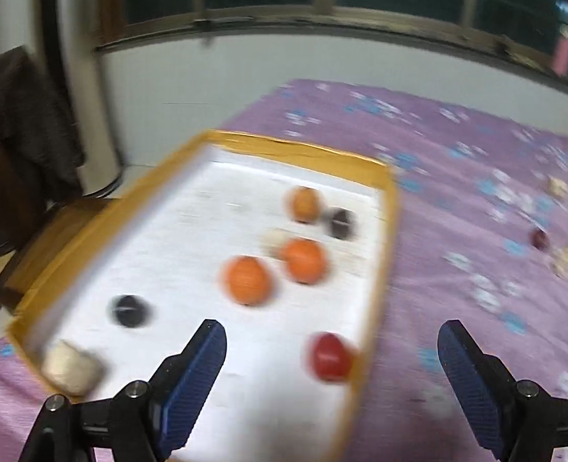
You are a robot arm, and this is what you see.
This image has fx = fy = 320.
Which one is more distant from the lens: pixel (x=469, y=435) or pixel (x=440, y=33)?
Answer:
pixel (x=440, y=33)
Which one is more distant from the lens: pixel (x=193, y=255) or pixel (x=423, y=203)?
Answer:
pixel (x=423, y=203)
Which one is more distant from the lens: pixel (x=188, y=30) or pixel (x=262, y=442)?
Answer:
pixel (x=188, y=30)
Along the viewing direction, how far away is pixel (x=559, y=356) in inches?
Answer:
6.5 in
